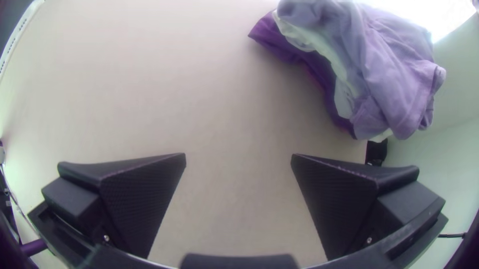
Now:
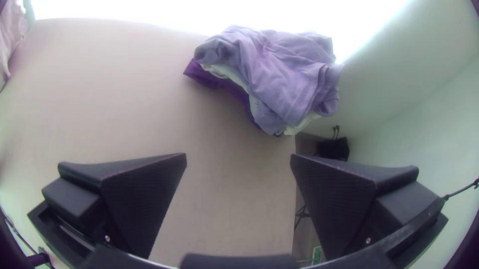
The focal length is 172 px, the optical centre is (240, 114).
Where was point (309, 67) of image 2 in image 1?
[418, 64]
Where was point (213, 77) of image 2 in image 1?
[290, 47]
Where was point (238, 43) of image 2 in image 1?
[347, 4]
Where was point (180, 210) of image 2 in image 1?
[222, 224]
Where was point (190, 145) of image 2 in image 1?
[251, 137]
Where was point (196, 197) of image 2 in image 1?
[247, 209]
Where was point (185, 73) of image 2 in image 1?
[250, 35]
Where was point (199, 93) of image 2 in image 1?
[268, 65]
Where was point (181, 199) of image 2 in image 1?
[227, 211]
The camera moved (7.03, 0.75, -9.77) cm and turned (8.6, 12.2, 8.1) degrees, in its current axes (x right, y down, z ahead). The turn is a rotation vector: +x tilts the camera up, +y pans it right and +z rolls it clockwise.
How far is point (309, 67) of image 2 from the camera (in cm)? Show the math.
Match in image 1: (418, 64)
Lens distortion: too large to triangulate
Depth by eye ≈ 27.2 cm
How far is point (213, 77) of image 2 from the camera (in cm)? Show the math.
Match in image 1: (290, 47)
Lens distortion: too large to triangulate
Depth by eye ≈ 36.5 cm
